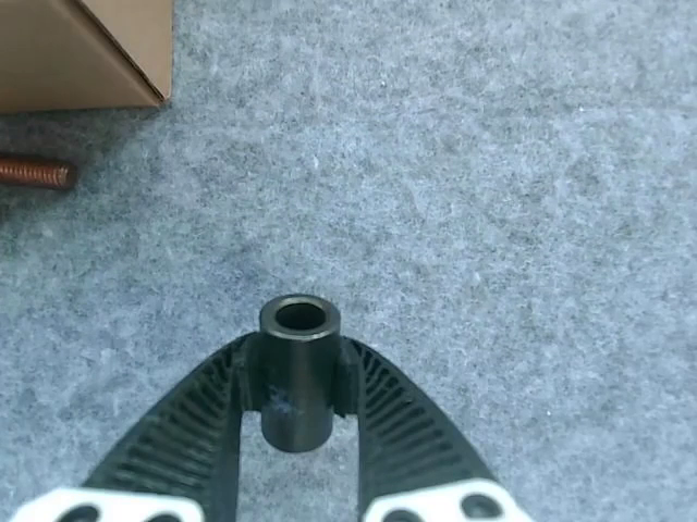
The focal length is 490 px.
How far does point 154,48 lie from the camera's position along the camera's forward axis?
13.9 centimetres

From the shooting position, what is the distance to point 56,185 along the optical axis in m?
0.144

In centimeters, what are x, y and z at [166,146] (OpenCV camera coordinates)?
(-5.7, -3.4, 14.7)

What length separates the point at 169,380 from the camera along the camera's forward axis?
14.3cm

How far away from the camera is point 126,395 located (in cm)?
14.1

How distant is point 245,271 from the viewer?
0.464 feet

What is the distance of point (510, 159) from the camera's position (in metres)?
0.143

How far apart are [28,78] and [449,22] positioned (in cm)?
11.8

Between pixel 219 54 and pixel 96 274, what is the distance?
7.5 cm

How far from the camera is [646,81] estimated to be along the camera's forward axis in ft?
0.481

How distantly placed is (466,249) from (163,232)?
0.088m

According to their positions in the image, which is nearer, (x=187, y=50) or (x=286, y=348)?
(x=286, y=348)

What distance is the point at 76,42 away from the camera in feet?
0.375

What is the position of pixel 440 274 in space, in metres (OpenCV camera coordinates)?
(0.024, 0.004, 0.140)

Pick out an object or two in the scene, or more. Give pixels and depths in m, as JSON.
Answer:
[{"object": "black sleeve", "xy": [298, 364], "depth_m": 0.109}]

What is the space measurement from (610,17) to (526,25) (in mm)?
26

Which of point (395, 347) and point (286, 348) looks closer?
point (286, 348)
